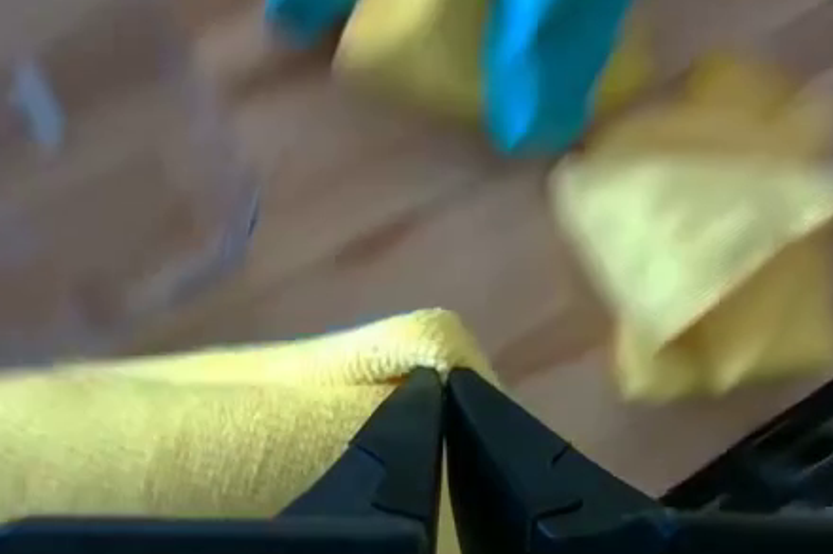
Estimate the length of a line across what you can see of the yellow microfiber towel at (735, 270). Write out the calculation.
True size ≈ 17.5 cm
Edge pixels: (672, 103), (775, 376)
Size in the image = √((775 - 672)² + (376 - 103)²) = 292 px
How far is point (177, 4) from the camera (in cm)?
32.3
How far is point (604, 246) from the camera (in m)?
0.332
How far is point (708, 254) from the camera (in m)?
0.309
